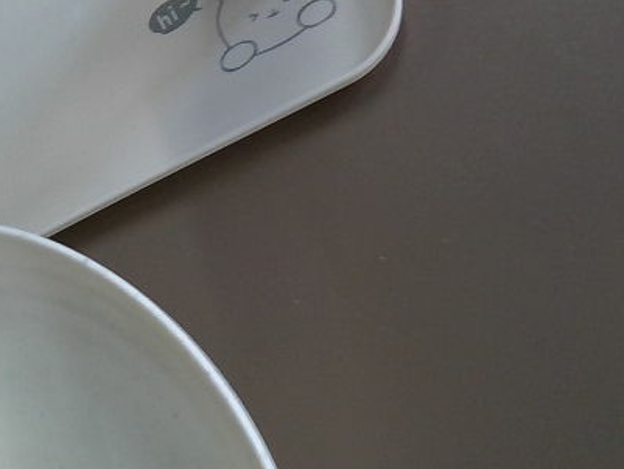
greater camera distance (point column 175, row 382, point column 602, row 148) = point column 602, row 148
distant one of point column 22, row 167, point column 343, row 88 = point column 22, row 167
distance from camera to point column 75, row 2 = 36.5 cm
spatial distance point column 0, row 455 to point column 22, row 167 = 21.8 cm
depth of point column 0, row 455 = 17.6 cm
